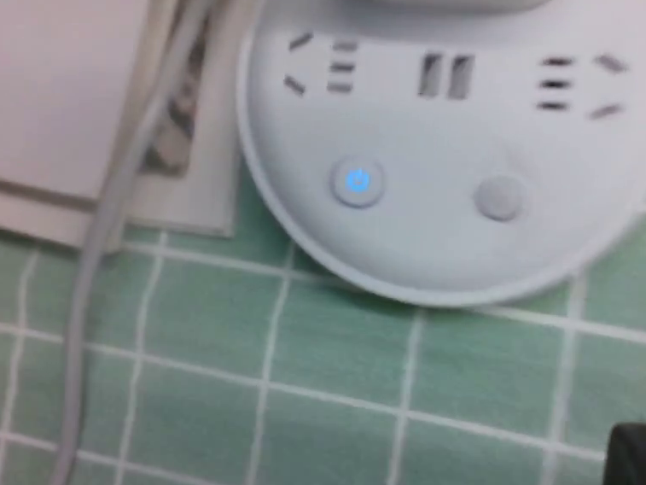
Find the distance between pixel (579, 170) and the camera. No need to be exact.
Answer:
The camera is 0.22 m from pixel (579, 170).
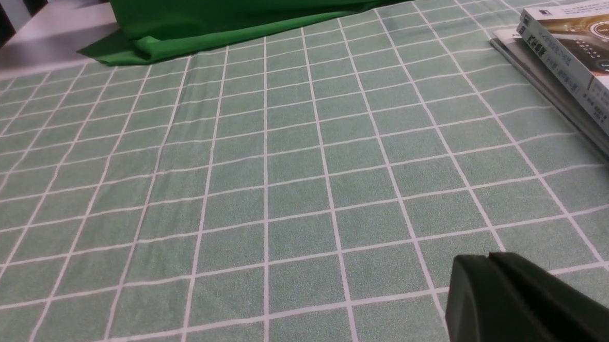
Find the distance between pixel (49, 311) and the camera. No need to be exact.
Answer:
The camera is 0.32 m from pixel (49, 311).
